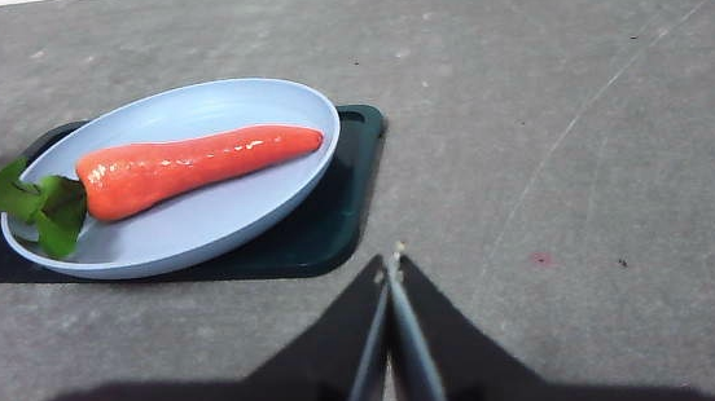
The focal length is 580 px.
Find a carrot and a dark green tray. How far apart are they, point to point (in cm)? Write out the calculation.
Carrot: pixel (130, 177), depth ≈ 32.6 cm
Dark green tray: pixel (315, 239), depth ≈ 31.1 cm
Gap across the image ≈ 11.0 cm
Depth gap = 32.6 − 31.1 = 1.5 cm
Straight-line distance = √(gap across the image² + depth gap²) = √(11.0² + 1.5²) = 11.1 cm
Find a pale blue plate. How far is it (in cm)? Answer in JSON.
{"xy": [205, 223], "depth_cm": 33.1}
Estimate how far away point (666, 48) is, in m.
0.441
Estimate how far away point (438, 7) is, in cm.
58.4
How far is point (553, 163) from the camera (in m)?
0.346
